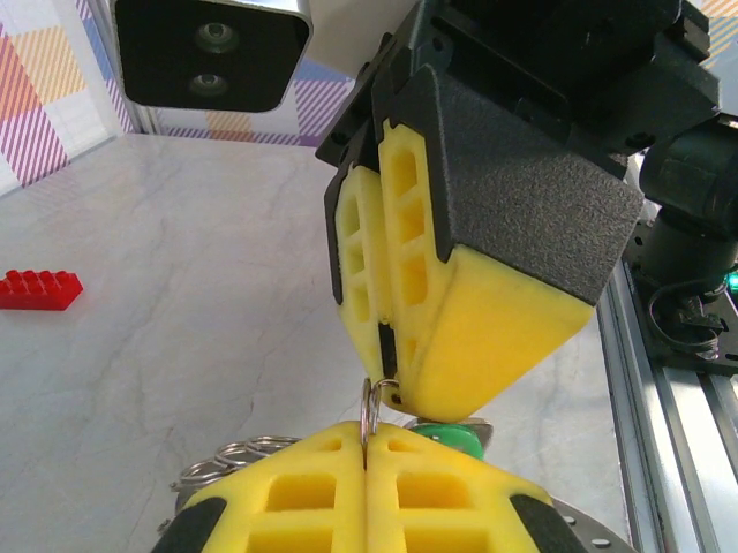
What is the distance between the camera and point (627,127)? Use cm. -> 10.7 cm
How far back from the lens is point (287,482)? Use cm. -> 7.1 cm
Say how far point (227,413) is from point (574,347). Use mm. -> 259 mm
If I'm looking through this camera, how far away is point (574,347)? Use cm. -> 34.4 cm
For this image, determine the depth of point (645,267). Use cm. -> 37.8 cm
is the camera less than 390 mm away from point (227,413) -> yep
